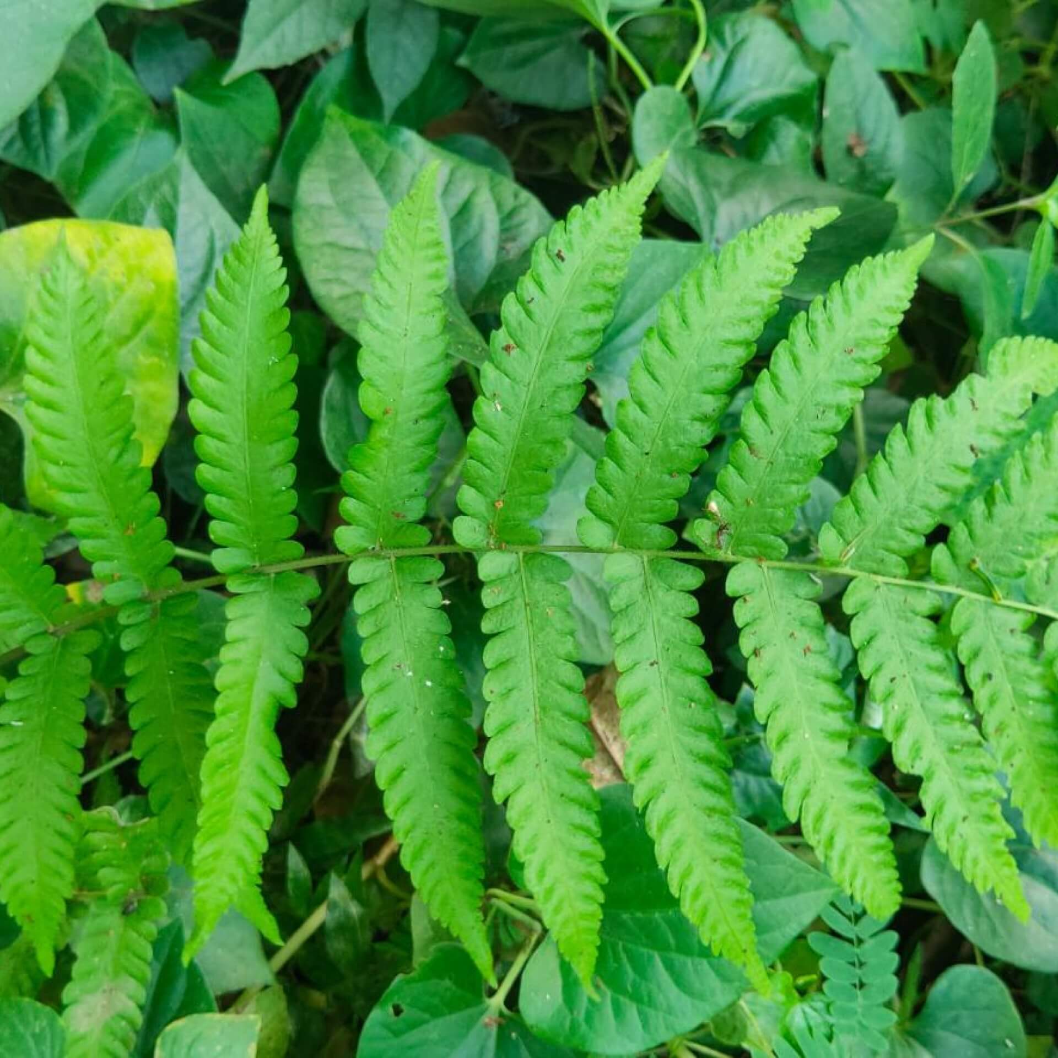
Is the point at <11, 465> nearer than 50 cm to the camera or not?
Yes.
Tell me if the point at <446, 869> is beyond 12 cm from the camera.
Yes.
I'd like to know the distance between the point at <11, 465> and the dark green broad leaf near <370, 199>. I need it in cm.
~11.0 cm.
